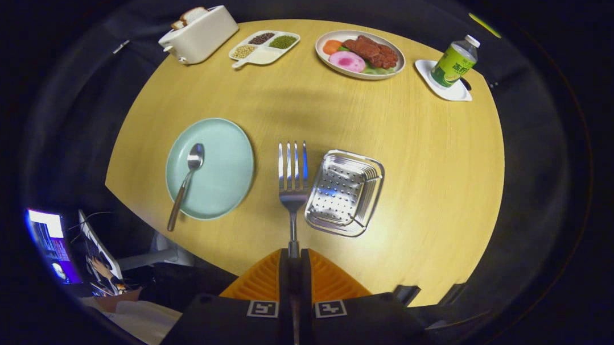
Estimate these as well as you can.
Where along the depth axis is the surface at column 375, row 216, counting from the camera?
28.4 cm
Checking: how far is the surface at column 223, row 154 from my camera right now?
32.5 cm
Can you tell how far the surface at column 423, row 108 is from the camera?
31.4 cm
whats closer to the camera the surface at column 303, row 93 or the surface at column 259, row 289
the surface at column 259, row 289
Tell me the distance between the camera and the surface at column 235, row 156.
32.1 cm
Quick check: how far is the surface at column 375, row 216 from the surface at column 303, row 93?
29.5 cm
